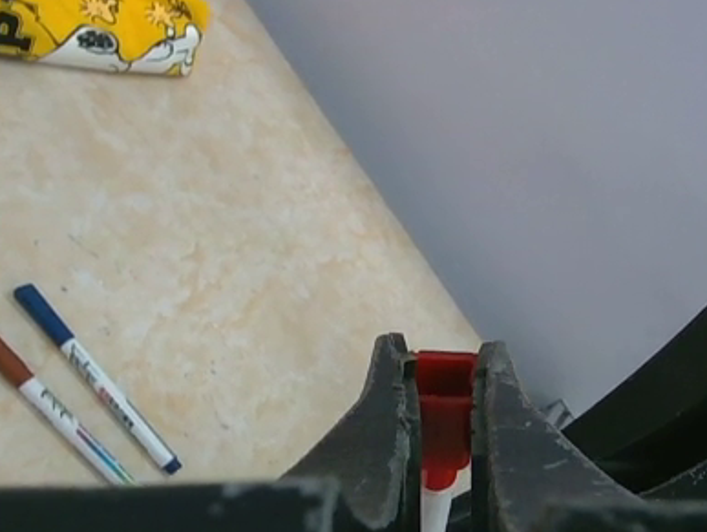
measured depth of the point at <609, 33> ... 68 cm
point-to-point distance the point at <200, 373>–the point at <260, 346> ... 6 cm
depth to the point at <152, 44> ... 60 cm
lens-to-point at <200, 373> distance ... 50 cm
